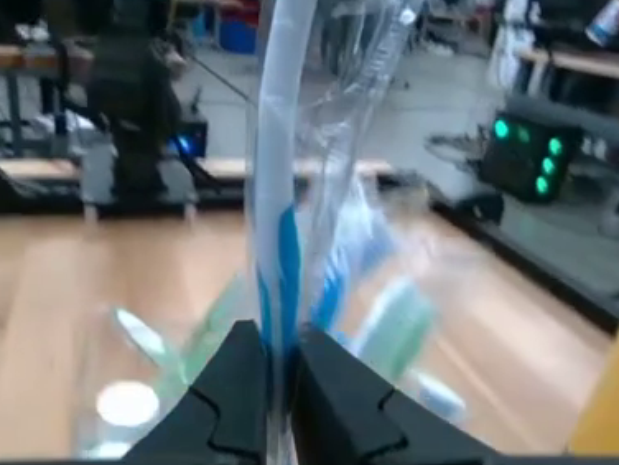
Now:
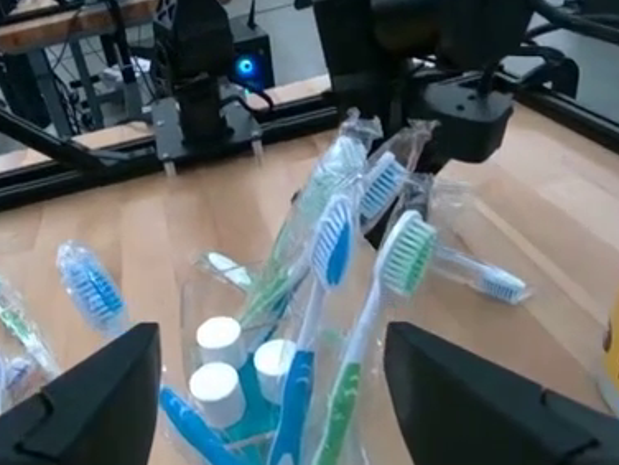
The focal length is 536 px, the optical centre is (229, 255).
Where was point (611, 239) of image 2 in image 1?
[548, 377]
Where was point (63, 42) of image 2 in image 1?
[0, 74]
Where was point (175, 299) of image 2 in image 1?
[69, 355]
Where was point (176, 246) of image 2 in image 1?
[82, 297]
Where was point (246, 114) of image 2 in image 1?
[184, 175]
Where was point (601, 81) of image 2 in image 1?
hidden
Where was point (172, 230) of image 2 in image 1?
[80, 278]
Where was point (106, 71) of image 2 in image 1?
[38, 119]
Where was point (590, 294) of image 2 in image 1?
[526, 426]
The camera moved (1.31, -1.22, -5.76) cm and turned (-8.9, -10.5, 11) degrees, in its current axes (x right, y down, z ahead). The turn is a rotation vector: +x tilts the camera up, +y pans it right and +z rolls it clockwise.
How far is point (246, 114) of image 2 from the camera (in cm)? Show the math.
Match in image 1: (184, 175)
Lens distortion: small
Corrected for the turn = (184, 175) rotated by (8.9, 10.5, -11) degrees = (259, 89)
Disparity in y = 89 − 114 = -25 px
Pixels from centre = 89 − 255 = -166 px
Depth = (focal length × move down − pixels from centre × move ahead) ÷ disparity = (536 × (-1.22) − (-166) × (-5.76)) ÷ (-25) = (-653.92 − 956.16) ÷ (-25) = -1610.08 ÷ (-25) = 64.4 cm
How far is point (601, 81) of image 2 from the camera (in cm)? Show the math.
Match in image 1: hidden, so can't triangulate
Depth ≈ 253.3 cm
